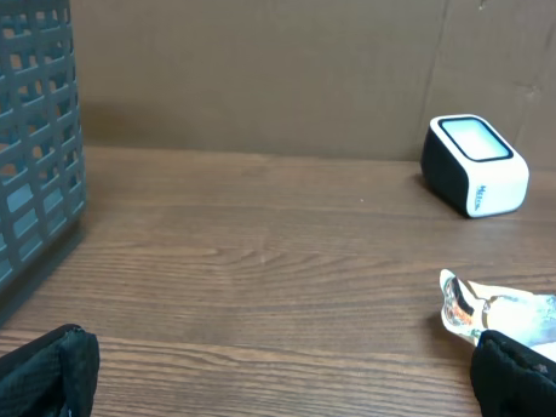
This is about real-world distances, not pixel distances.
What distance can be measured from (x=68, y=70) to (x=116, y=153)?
29.7 cm

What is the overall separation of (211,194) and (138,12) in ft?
0.953

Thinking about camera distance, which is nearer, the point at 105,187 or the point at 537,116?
the point at 105,187

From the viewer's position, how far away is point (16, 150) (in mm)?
282

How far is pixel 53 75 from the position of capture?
317 millimetres

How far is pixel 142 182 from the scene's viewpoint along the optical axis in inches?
21.13

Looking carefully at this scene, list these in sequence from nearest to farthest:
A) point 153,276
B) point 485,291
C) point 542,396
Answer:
point 542,396
point 485,291
point 153,276

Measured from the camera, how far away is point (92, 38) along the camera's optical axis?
588mm

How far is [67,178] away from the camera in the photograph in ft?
1.165

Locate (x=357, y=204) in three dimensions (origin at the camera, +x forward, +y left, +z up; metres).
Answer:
(0.500, -0.102, 0.005)

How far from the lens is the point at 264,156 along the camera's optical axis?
62.2 centimetres

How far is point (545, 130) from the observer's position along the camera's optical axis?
1.900 feet

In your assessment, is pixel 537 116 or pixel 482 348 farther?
pixel 537 116

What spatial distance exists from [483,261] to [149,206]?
1.254 ft

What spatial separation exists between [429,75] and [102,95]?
0.505 m

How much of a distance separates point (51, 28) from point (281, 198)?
0.301 meters

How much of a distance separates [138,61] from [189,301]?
0.419m

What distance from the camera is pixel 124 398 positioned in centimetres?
26.4

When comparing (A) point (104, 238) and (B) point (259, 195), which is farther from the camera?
(B) point (259, 195)

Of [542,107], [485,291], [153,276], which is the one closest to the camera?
[485,291]

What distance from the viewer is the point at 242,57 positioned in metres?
0.578

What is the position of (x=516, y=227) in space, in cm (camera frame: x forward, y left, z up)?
(45.9, -28.2, -2.2)

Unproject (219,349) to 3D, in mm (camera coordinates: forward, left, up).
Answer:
(300, 44, -108)
